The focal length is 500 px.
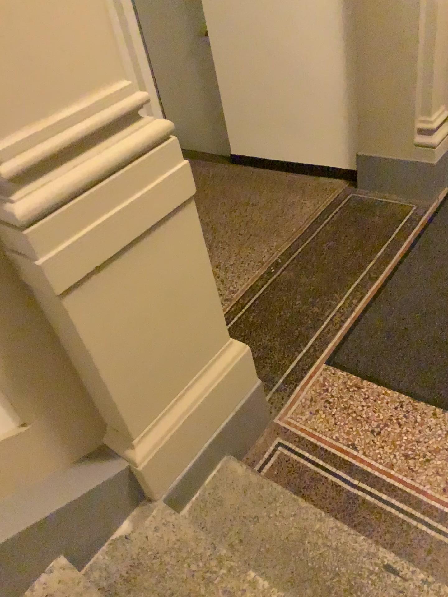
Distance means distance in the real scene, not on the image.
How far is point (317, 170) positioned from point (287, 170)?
263mm

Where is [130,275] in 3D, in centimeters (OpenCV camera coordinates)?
(-26, -5, 139)

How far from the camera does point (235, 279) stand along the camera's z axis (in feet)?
9.89

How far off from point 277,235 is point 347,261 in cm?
55

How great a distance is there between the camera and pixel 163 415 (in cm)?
168

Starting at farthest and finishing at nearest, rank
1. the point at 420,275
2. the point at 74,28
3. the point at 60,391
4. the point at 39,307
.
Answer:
1. the point at 420,275
2. the point at 60,391
3. the point at 39,307
4. the point at 74,28

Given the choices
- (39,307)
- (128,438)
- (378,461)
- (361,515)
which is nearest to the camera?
(39,307)

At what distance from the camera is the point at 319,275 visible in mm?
2912

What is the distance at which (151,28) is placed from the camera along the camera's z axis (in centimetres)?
412

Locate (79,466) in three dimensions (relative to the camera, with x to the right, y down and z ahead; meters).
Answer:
(-0.46, 0.55, 1.57)

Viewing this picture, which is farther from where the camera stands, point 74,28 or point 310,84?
point 310,84

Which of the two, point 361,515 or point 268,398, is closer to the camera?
point 361,515

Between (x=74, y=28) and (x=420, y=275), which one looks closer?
(x=74, y=28)

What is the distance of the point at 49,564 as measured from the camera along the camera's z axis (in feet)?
4.67

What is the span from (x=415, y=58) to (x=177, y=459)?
8.32ft

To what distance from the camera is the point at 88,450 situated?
164 cm

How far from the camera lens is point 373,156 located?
337 cm

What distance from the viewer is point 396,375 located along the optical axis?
7.36 ft

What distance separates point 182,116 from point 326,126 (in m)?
1.55

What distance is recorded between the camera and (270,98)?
12.1ft

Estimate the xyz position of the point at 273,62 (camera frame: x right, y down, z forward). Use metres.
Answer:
(0.35, -1.61, 3.49)

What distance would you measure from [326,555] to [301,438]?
0.55 m

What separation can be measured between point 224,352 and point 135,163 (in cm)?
82
